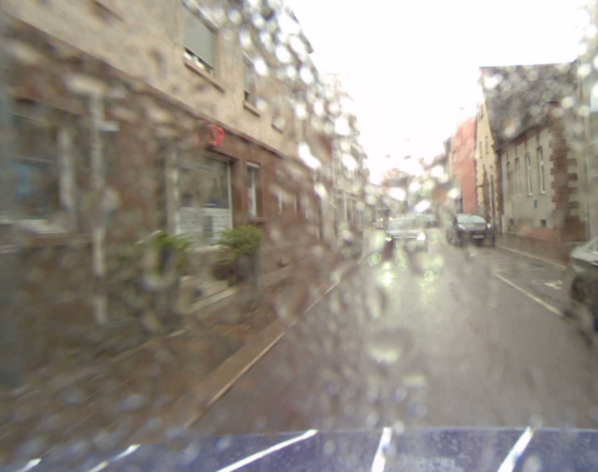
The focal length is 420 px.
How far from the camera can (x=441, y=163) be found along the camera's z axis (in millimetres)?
60959

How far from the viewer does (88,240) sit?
16.9ft

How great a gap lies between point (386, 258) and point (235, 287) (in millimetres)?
8328

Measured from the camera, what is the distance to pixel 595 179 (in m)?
12.8

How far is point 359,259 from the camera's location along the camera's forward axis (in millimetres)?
15629

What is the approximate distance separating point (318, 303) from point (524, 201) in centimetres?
1817

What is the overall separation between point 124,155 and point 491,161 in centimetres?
2743

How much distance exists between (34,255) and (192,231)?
3866 mm

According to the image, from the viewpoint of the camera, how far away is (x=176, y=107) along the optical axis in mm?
7833

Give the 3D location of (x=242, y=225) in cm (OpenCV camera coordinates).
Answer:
(-119, -26, 1055)

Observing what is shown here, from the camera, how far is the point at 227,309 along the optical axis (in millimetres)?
7640

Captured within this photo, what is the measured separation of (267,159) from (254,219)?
190 centimetres

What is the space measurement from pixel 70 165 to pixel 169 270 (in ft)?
5.50

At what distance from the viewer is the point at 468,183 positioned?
3930 centimetres

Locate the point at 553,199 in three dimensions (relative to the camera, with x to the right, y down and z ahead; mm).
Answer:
(11413, -1628, 16995)

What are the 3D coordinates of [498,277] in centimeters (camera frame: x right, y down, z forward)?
(506, 107, 995)

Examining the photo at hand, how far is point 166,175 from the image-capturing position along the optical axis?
807cm

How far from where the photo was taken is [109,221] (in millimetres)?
6205

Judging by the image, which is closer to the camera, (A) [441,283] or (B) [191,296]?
(B) [191,296]

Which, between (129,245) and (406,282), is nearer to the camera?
(129,245)

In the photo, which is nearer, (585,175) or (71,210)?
(71,210)

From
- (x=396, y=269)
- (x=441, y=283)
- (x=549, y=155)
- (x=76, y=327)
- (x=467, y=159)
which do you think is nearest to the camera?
(x=76, y=327)

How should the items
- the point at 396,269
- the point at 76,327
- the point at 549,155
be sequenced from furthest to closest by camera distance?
the point at 549,155 → the point at 396,269 → the point at 76,327
